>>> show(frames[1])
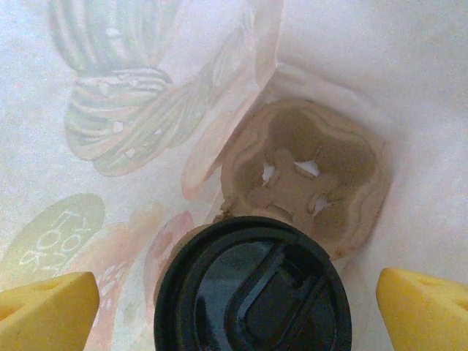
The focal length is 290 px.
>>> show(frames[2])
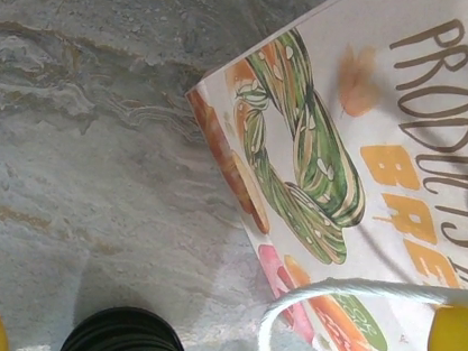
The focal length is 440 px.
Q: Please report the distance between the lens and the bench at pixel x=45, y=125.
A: approximately 30.0 cm
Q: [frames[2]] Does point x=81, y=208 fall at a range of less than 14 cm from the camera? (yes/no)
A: no
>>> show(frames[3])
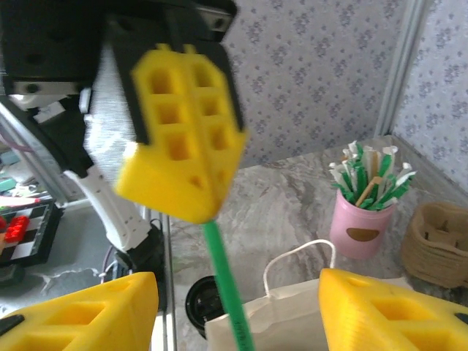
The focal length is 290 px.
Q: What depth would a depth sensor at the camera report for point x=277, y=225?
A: approximately 68.7 cm
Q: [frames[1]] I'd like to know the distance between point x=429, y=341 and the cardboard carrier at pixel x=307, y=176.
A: approximately 18.5 cm
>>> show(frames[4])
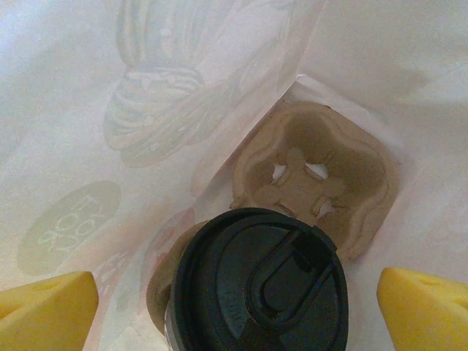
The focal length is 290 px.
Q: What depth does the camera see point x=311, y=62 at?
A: approximately 26.7 cm
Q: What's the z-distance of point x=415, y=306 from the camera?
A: approximately 7.6 cm
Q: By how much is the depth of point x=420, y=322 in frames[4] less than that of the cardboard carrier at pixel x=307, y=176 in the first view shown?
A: 17.7 cm
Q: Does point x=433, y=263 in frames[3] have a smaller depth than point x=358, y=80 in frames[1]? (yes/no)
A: no
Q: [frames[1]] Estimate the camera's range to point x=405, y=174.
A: approximately 24.5 cm
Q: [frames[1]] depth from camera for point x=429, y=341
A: approximately 7.1 cm
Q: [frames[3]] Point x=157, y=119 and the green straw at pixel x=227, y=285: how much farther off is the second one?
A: approximately 2.7 cm
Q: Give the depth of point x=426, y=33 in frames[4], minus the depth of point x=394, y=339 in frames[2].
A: 8.3 cm
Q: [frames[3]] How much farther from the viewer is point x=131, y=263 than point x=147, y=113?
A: approximately 44.0 cm
